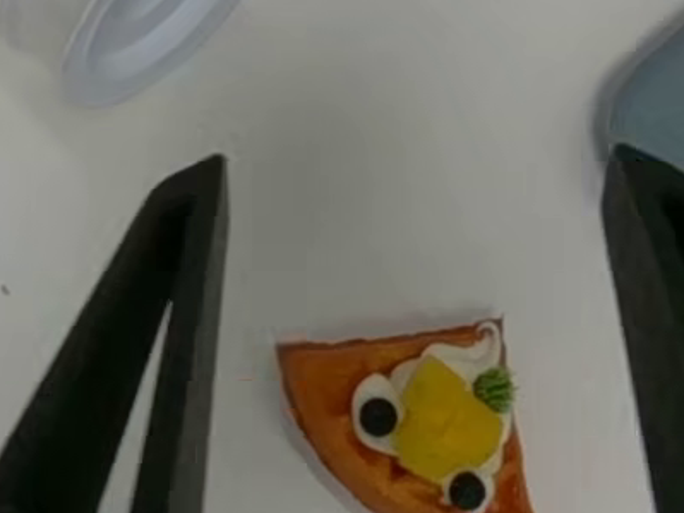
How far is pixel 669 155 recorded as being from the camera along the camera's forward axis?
1.556 ft

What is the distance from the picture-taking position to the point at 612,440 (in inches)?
17.38

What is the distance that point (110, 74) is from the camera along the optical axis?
42.7 centimetres

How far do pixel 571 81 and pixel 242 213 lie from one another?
15.6 cm

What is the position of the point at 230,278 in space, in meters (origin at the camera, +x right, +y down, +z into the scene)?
(-0.044, 0.009, 0.438)

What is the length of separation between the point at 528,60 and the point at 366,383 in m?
0.175

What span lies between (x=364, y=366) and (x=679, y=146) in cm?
17.8

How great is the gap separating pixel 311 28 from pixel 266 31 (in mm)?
19

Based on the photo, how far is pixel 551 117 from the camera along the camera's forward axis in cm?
47.7

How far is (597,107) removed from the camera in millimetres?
482

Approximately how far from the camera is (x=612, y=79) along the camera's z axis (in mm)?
487

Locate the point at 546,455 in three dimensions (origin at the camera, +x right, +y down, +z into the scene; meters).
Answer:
(0.079, 0.077, 0.436)

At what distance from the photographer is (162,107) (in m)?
0.454

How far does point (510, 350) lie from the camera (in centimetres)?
44.6

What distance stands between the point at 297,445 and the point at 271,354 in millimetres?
36

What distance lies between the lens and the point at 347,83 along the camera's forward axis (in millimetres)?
469

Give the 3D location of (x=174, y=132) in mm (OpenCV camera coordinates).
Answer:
(-69, -50, 452)
